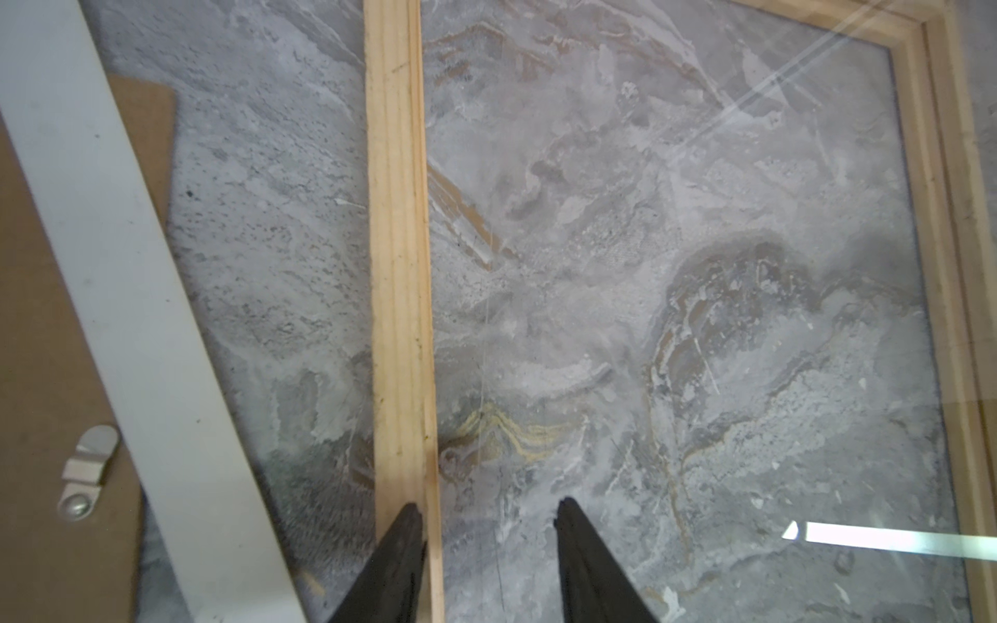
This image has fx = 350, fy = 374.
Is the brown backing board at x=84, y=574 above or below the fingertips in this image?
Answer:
below
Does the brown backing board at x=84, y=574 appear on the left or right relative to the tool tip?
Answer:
left
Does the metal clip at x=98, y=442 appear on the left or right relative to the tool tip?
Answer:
left
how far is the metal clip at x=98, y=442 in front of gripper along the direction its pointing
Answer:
1.2 cm
